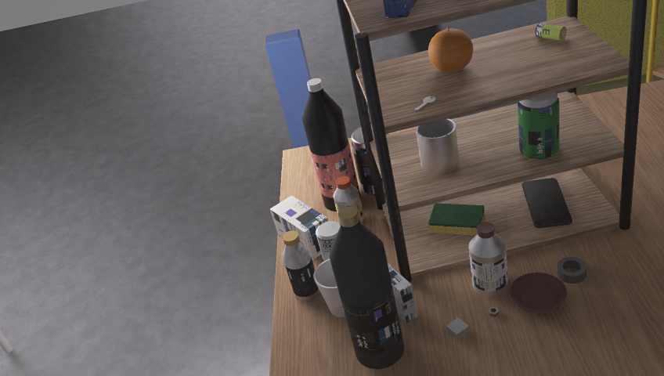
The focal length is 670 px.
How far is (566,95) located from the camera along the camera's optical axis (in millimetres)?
1400

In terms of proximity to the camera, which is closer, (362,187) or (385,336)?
(385,336)

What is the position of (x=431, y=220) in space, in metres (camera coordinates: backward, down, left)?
(-1.380, 0.067, -0.205)

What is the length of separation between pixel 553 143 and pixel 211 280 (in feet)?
5.46

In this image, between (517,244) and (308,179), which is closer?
(517,244)

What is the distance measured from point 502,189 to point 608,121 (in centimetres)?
37.0

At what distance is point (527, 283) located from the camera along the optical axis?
1229 millimetres

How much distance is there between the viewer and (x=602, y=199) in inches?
53.93

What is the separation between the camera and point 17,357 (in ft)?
8.01

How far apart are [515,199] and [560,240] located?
14.9cm

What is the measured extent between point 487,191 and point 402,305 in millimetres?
397

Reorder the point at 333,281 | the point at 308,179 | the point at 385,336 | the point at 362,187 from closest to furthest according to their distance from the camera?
the point at 385,336 < the point at 333,281 < the point at 362,187 < the point at 308,179

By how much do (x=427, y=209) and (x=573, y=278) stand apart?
0.35 metres

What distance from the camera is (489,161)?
126.5cm

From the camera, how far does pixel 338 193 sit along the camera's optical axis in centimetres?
142.4

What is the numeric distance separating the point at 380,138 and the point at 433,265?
1.080 ft

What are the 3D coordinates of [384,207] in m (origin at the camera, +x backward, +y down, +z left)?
(-1.490, 0.044, -0.117)

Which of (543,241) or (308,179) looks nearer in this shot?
(543,241)

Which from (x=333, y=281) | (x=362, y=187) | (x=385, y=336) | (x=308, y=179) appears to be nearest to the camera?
(x=385, y=336)

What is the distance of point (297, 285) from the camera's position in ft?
4.25

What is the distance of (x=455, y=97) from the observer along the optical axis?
3.765 ft

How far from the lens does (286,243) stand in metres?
1.25

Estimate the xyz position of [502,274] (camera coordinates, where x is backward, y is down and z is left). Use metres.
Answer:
(-1.209, 0.156, -0.307)
